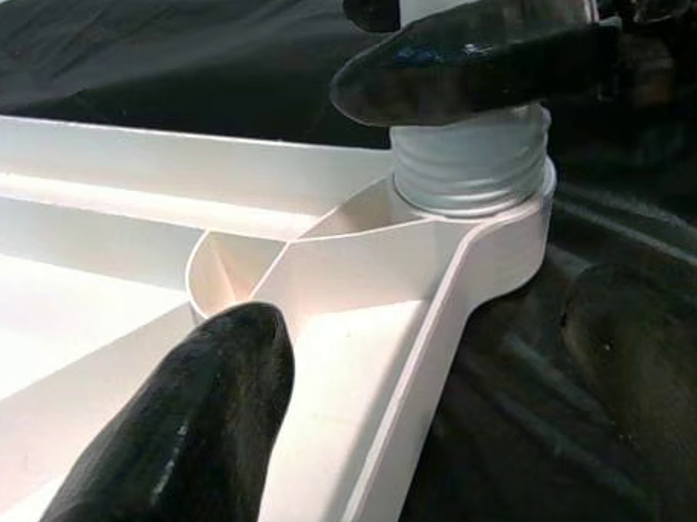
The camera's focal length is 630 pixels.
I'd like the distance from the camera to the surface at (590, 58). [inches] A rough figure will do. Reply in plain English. The distance from the camera to the surface at (590, 58) is 6 in.
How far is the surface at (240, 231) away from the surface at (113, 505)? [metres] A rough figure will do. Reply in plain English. The distance separating the surface at (240, 231) and the surface at (113, 505) is roughly 0.19 m.
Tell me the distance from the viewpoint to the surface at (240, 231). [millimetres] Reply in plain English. The camera is separated from the surface at (240, 231) by 247 mm.
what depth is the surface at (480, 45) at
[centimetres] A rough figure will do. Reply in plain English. In this image, the depth of the surface at (480, 45) is roughly 14 cm.
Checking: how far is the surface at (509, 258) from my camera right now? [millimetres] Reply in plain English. Looking through the camera, the surface at (509, 258) is about 206 mm away.
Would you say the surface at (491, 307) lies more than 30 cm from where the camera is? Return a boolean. false
